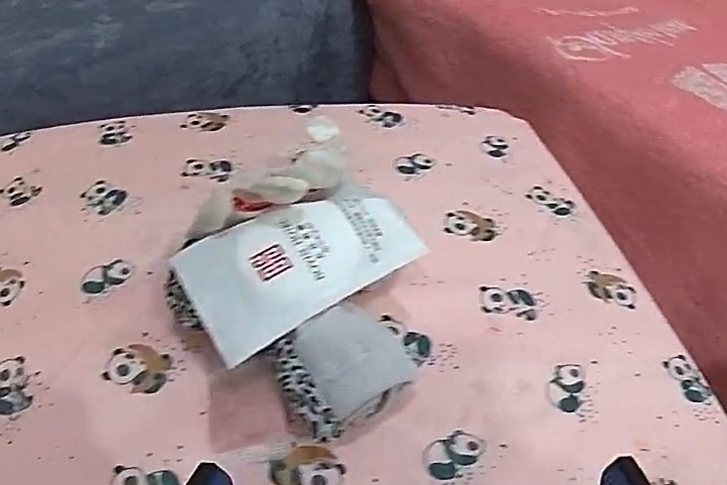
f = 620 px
[INFO] the white paper tag longest dimension: 105 mm
[INFO] measured depth of the grey-blue cushion: 582 mm
